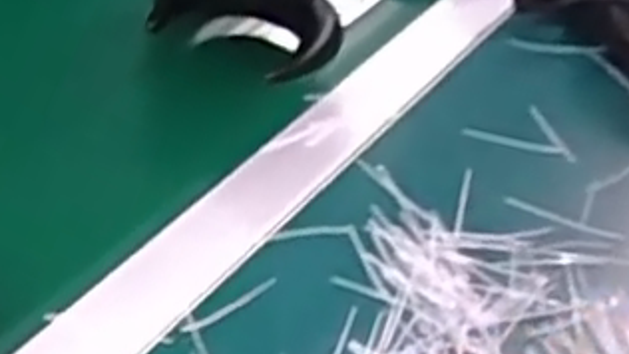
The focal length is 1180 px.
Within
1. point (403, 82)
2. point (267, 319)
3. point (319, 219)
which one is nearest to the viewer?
point (267, 319)

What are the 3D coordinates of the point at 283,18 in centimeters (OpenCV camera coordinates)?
(-1.8, -9.4, 70.3)

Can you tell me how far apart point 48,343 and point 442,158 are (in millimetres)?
236

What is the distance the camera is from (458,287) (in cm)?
54.4

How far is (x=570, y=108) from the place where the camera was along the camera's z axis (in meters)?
0.670

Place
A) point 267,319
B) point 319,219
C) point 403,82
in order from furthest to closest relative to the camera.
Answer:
point 403,82 > point 319,219 > point 267,319

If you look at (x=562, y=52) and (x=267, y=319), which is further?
(x=562, y=52)

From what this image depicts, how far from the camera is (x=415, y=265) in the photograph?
21.73 inches

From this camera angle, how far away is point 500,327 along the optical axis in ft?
1.725

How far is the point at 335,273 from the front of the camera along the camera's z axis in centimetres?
53.9

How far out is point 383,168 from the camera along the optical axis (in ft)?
2.007

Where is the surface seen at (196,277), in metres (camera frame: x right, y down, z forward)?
(-0.053, 0.044, 0.526)

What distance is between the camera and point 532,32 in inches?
29.01

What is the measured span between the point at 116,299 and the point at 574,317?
0.200 metres

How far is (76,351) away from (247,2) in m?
0.265

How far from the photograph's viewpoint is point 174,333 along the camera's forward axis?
0.498m

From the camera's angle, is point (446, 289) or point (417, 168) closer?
point (446, 289)

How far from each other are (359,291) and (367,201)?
64 millimetres

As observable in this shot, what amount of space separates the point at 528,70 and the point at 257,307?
0.271 meters

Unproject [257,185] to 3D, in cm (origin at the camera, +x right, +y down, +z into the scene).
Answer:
(-2.8, 0.4, 58.0)

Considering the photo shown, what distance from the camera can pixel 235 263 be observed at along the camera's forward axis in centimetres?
53.8

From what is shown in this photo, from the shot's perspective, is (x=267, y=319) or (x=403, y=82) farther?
(x=403, y=82)

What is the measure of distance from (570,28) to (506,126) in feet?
0.371
